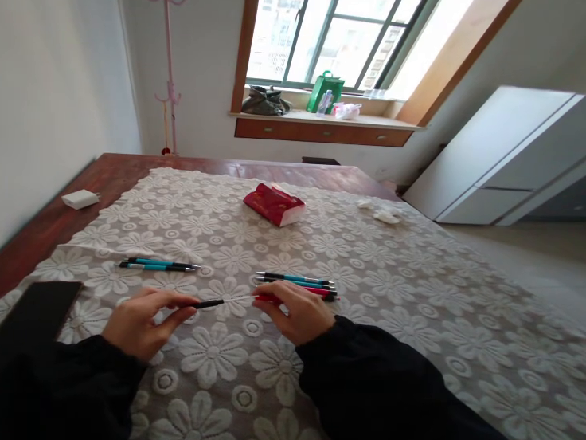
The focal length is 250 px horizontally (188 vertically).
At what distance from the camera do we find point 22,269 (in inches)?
12.39

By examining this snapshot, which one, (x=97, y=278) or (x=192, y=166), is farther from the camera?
(x=192, y=166)

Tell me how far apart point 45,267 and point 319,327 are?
449mm

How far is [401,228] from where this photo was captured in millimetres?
711

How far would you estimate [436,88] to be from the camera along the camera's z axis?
6.442ft

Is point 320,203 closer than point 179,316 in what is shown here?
No

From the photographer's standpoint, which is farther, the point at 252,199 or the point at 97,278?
the point at 252,199

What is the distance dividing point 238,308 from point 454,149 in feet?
7.441

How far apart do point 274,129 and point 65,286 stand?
5.952 feet

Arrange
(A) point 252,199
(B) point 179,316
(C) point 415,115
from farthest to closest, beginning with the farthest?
1. (C) point 415,115
2. (A) point 252,199
3. (B) point 179,316

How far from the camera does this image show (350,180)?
964mm

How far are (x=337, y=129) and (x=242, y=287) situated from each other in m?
1.933

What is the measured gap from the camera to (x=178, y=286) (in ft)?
1.230

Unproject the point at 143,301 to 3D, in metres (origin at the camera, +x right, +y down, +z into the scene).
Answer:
(-0.175, 0.128, 0.258)

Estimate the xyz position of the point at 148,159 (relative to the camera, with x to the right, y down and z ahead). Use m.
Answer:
(-0.494, -0.275, 0.756)

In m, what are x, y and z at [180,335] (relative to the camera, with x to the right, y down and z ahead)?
(-0.153, 0.211, 0.313)

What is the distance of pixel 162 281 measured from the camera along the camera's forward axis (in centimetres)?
37.4

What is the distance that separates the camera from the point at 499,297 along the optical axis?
1.853ft

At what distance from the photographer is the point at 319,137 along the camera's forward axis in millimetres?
1924

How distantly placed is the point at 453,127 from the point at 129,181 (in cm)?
230.4

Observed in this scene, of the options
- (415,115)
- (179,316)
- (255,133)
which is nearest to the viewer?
(179,316)

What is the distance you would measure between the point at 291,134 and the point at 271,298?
71.54 inches

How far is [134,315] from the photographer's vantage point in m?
0.244
